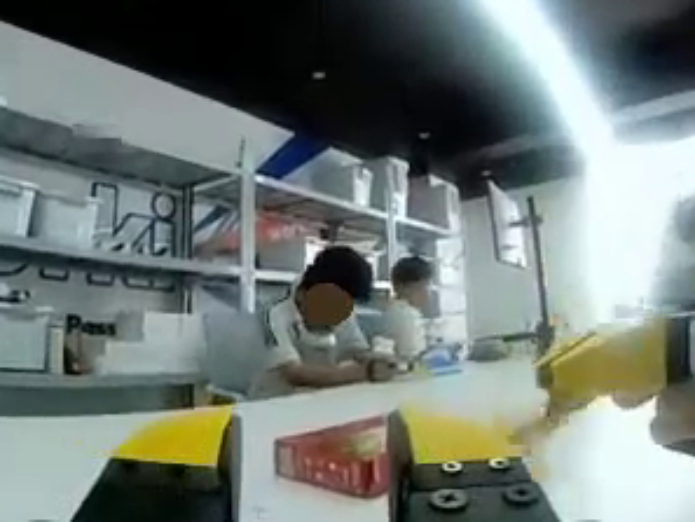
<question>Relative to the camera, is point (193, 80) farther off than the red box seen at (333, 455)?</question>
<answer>Yes</answer>
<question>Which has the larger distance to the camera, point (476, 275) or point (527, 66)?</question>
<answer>From the camera's viewpoint, the farther of point (476, 275) and point (527, 66) is point (476, 275).</answer>
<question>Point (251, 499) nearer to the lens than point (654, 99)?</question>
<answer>Yes</answer>
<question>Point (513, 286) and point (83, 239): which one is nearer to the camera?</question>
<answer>Between point (83, 239) and point (513, 286), the nearer to the camera turns out to be point (83, 239).</answer>
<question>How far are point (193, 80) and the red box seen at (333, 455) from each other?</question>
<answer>Taking depth into account, point (193, 80) and the red box seen at (333, 455) are 3.20 m apart.</answer>
